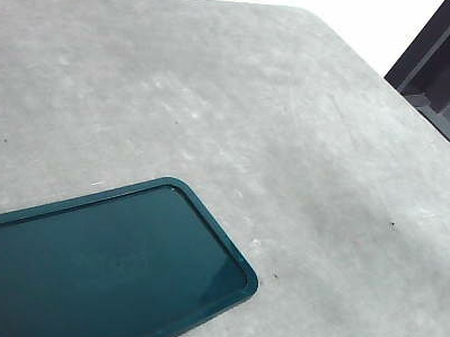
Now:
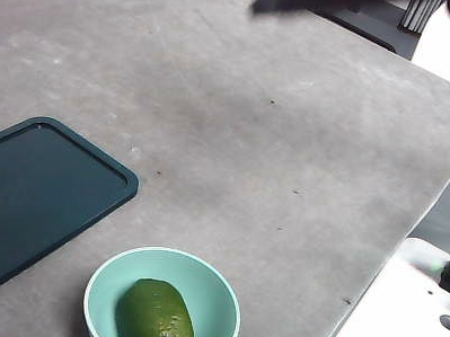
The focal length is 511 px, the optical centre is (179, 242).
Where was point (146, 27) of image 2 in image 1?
[282, 101]
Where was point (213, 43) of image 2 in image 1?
[343, 138]
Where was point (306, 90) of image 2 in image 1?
[425, 220]
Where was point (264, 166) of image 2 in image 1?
[378, 299]
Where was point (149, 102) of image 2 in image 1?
[276, 189]
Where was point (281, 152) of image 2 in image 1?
[395, 287]
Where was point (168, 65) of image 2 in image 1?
[298, 151]
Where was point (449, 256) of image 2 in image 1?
out of view
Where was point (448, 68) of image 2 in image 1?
out of view
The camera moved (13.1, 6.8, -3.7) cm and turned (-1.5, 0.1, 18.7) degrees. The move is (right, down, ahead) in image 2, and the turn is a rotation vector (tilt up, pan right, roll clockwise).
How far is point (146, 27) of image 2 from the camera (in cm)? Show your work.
In image 1: (282, 101)
Lens distortion: small
With the camera's turn undone = (282, 101) rotated by (1.5, -0.1, -18.7) degrees = (229, 61)
Shift in x = 229 - 146 = 83 px
Pixels from centre = 229 - 179 = 50 px
Depth = (focal length × move right - pixels from centre × move ahead) / shift = (511 × 13.1 - 50 × (-3.7)) / 83 = (6694.1 - (-185)) / 83 = 6879.1 / 83 = 82.9 cm
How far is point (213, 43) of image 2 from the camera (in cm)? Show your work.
In image 1: (343, 138)
Lens distortion: small
With the camera's turn undone = (343, 138) rotated by (1.5, -0.1, -18.7) degrees = (299, 77)
Shift in x = 299 - 213 = 86 px
Pixels from centre = 299 - 179 = 120 px
Depth = (focal length × move right - pixels from centre × move ahead) / shift = (511 × 13.1 - 120 × (-3.7)) / 86 = (6694.1 - (-444)) / 86 = 7138.1 / 86 = 83.0 cm
